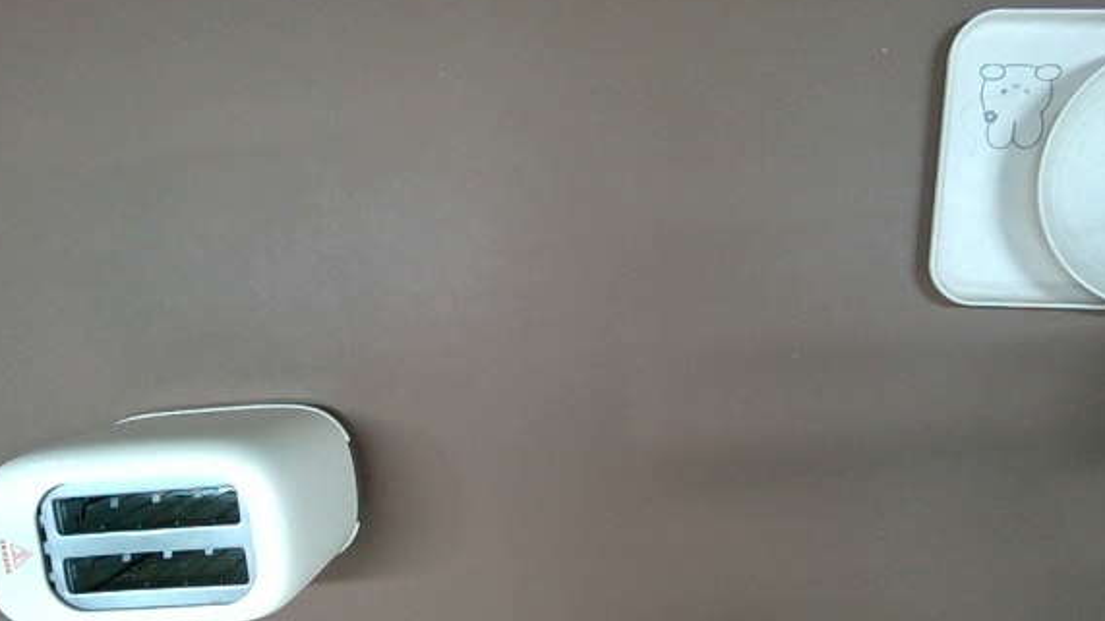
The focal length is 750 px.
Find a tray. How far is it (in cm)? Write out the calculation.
Position in the image: (1020, 60)
Edge pixels: (1024, 306), (1050, 11)
Size in the image = √((1050 − 1024)² + (306 − 11)²) = 296 px
Physical size ≈ 22.1 cm
Depth = focal length × physical size ÷ size in the image = 750 × 22.1 ÷ 296 = 56.0 cm
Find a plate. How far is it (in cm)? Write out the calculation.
Position in the image: (1094, 161)
Edge pixels: (1092, 76), (1092, 291)
Size in the image = 291 − 76 = 215 px
Physical size ≈ 16.2 cm
Depth = focal length × physical size ÷ size in the image = 750 × 16.2 ÷ 215 = 56.5 cm
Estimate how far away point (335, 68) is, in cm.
60.1
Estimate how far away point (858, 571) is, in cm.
63.1
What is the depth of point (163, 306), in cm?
63.4
